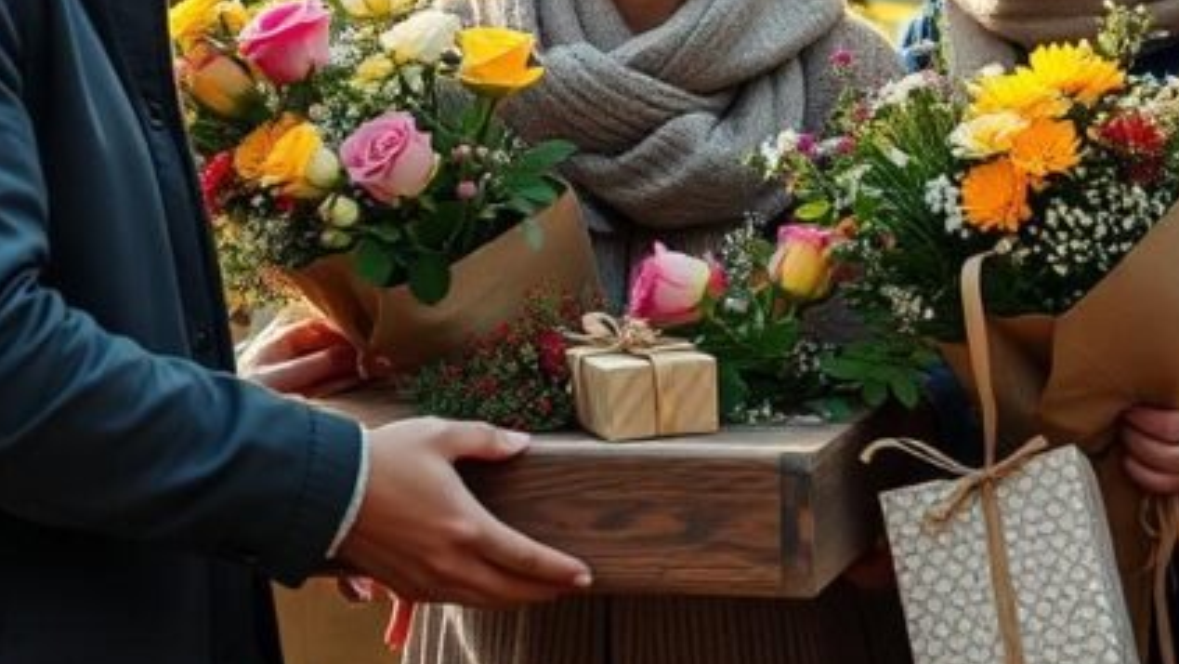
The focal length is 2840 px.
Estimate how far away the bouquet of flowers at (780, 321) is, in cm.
295.1
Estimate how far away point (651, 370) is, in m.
2.770
